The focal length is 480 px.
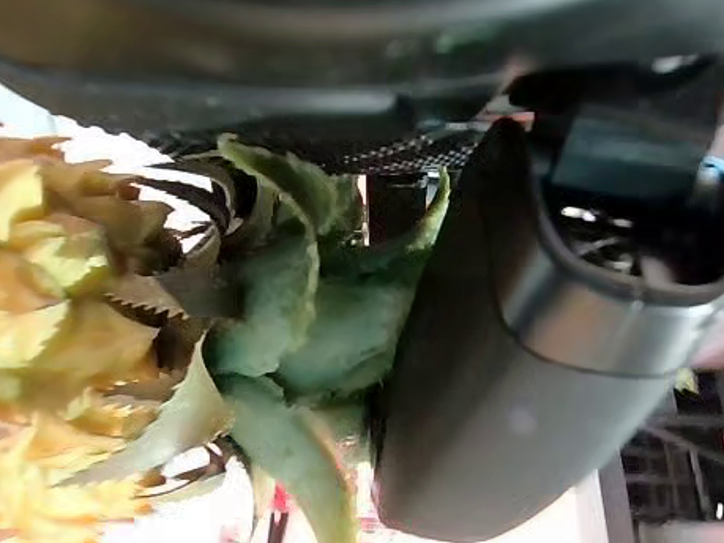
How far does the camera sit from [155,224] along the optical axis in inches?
3.66

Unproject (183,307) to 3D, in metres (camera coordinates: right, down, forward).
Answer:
(-0.032, 0.006, 0.084)

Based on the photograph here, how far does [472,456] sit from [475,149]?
0.146 ft

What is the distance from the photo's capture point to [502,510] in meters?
0.079

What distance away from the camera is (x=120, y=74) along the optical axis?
0.052m

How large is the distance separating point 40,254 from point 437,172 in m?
0.073

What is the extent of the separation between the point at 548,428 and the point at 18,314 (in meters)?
0.089

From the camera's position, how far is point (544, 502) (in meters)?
0.078

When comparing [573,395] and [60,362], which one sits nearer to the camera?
[573,395]

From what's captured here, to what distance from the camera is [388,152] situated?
0.076 metres

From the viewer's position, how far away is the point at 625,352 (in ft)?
0.170

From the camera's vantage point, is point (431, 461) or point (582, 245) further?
point (431, 461)

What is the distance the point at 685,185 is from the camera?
56 millimetres

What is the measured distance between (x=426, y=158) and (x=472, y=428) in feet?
0.138

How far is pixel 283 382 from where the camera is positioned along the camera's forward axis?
0.084 meters

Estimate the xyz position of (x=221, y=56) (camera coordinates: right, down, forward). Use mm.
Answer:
(-14, -22, 50)

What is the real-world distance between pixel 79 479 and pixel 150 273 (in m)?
0.039

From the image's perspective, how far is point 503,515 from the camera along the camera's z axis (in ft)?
0.265

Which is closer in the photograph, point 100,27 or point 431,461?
point 100,27

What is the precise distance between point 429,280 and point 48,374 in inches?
2.86

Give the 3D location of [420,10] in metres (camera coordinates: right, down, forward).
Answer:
(0.006, -0.025, 0.049)
